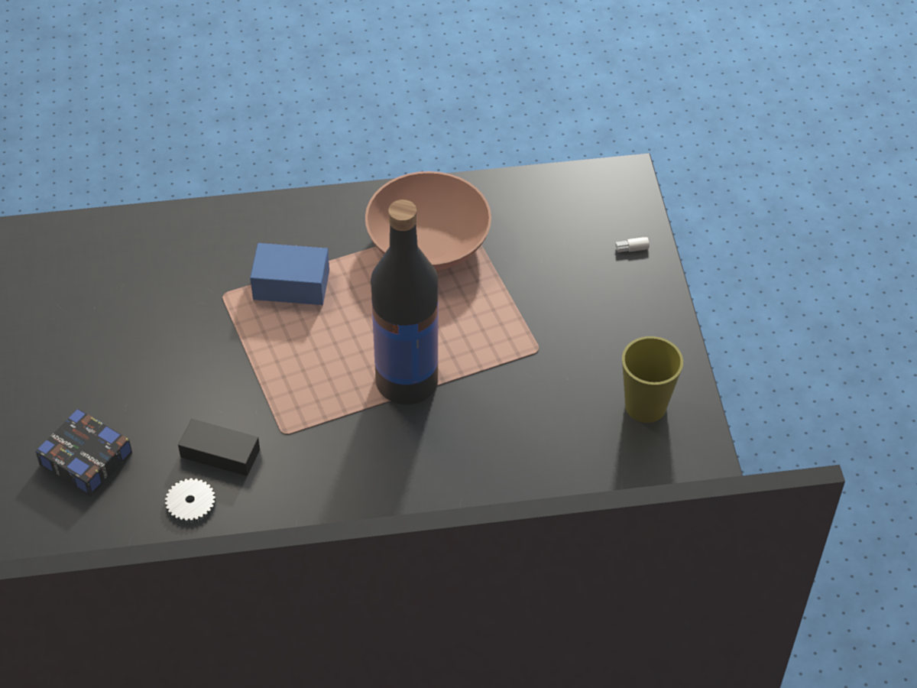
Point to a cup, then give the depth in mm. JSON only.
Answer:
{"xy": [649, 377], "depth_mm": 2135}

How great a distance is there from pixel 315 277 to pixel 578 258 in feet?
1.116

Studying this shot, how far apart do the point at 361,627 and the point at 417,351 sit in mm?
378

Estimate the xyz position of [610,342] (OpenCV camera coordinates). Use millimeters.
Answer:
(187, -1, 2199)

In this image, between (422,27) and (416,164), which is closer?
(416,164)

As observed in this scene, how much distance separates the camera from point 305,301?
222.7 cm

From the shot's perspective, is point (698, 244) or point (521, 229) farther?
point (698, 244)

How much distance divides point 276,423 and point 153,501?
0.173 meters

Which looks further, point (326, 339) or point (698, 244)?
point (698, 244)

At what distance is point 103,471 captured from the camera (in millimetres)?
2052

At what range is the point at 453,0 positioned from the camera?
350.3 centimetres

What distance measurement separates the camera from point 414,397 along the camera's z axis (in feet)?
6.980

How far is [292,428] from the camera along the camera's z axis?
2113 millimetres

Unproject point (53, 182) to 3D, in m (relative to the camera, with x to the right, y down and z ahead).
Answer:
(-0.723, -0.288, 3.193)

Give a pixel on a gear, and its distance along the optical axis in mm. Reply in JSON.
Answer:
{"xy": [194, 508], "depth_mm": 2034}

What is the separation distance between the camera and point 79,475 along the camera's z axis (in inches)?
80.18

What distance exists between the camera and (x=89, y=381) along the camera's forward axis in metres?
2.156

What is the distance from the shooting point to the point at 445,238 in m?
2.295

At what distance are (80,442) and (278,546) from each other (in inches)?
19.00
